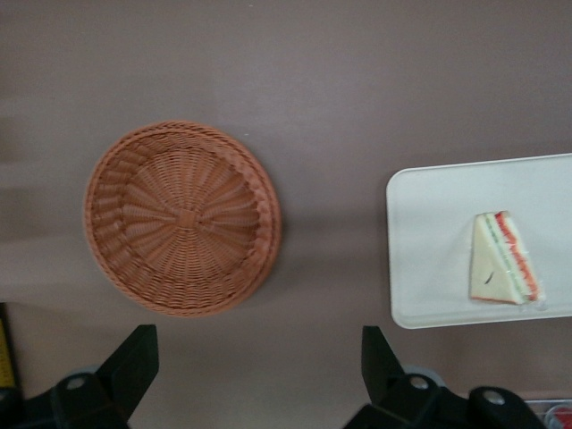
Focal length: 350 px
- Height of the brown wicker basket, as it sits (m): 0.06
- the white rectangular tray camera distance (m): 0.54
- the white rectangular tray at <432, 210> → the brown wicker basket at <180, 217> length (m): 0.40
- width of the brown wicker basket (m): 0.29
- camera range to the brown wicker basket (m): 0.55
